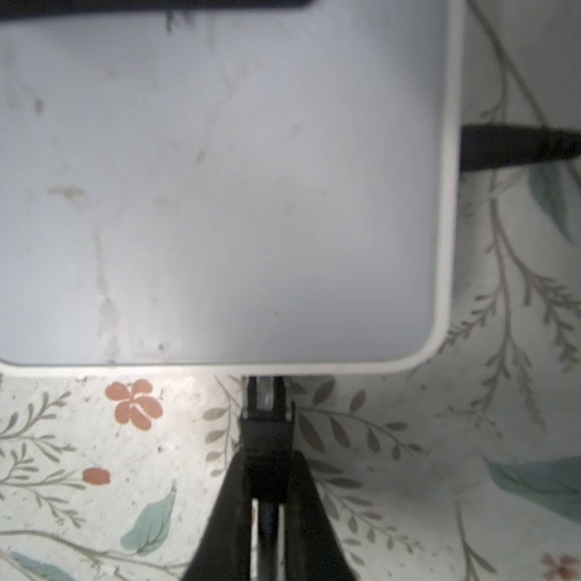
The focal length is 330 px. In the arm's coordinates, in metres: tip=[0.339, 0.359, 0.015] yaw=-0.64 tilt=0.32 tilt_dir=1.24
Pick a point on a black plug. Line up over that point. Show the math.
Black plug: pixel (264, 428)
Spot straight below the gripper: (266, 462)
Offset right in the picture: about 0.001 m
Offset up in the picture: about 0.021 m
Picture right, in the arm's axes = (cos(yaw), sin(yaw)) = (cos(-0.64), sin(-0.64)) = (0.802, -0.597)
Picture up, in the arm's axes = (-sin(yaw), cos(yaw)) = (0.597, 0.802)
Move = offset right * picture right + offset up * picture up = 0.001 * (0.802, -0.597) + 0.021 * (0.597, 0.802) = (0.013, 0.016) m
Target = tip + move = (0.339, 0.359) + (0.013, 0.016) = (0.352, 0.375) m
Length of the move = sqrt(0.013^2 + 0.016^2) = 0.021 m
Lined up before the move (within 0.02 m)? 0.021 >= 0.02, so no
